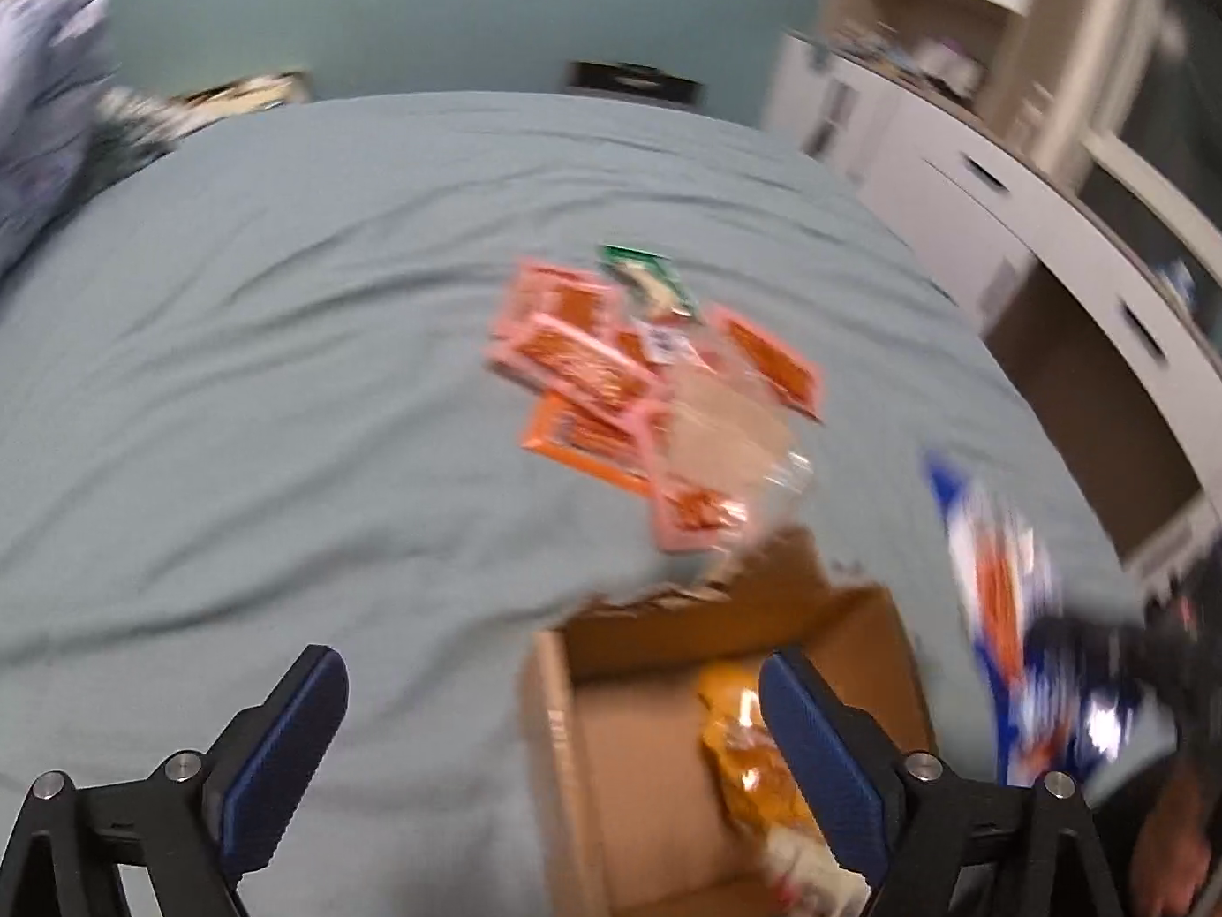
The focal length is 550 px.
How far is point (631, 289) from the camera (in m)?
0.426
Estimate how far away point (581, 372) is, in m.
0.354
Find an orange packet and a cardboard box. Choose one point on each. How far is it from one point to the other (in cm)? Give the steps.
Orange packet: pixel (563, 431), depth ≈ 33.1 cm
Cardboard box: pixel (652, 874), depth ≈ 19.1 cm
Difference in the image plane ≈ 20.5 cm
Depth difference = 33.1 - 19.1 = 14.0 cm
Distance = √(difference in the image plane² + depth difference²) = √(20.5² + 14.0²) = 24.8 cm
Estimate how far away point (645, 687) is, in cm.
23.8
